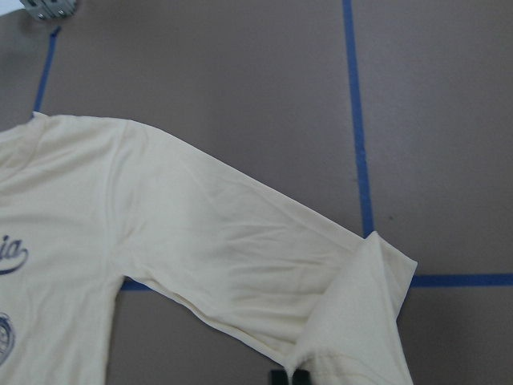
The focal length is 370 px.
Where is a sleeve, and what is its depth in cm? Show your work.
Position in the image: (310, 293)
Opposite edges: (229, 334), (293, 200)
Span in pixels = √((293 - 229)² + (334 - 200)²) = 148 px
Real span ≈ 13.8 cm
Depth = focal length · real span / span in pixels = 370 · 13.8 / 148 = 34.5 cm
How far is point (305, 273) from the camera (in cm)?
34.0
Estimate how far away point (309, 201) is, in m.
0.363
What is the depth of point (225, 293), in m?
0.348
